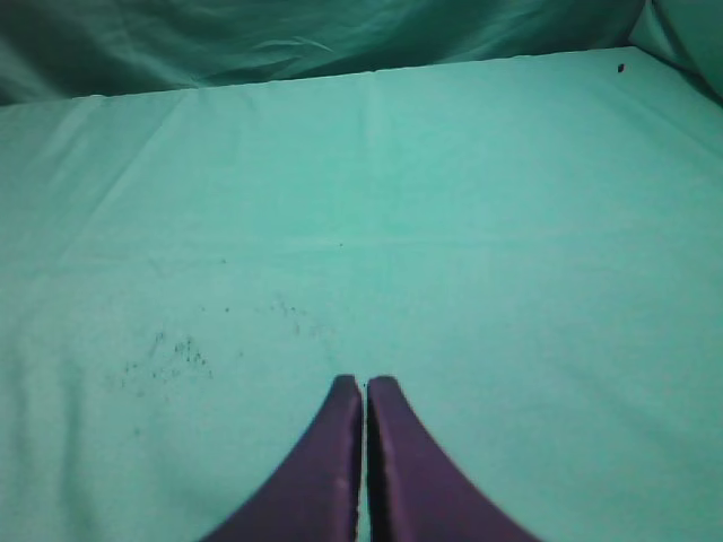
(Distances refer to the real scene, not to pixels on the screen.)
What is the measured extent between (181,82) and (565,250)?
54.8cm

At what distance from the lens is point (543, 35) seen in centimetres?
63.1

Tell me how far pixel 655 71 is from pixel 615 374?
1.227ft

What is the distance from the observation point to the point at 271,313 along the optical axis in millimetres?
337

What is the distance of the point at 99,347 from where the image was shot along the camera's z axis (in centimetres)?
33.5

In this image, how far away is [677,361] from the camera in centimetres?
27.0

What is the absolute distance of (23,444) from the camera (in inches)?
11.23

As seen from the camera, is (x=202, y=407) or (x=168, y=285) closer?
(x=202, y=407)

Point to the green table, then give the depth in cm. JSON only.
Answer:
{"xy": [452, 226], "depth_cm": 38.0}

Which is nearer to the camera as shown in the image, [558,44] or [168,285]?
[168,285]

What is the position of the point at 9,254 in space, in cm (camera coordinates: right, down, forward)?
(-27.5, 0.3, 43.4)

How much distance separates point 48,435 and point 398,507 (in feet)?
0.92

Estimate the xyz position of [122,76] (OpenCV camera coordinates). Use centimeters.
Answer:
(-30.6, -22.1, 70.7)

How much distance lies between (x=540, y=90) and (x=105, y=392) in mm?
442

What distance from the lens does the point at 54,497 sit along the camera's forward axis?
0.847 feet

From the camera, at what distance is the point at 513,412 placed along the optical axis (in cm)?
26.0

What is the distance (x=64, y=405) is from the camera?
302 millimetres
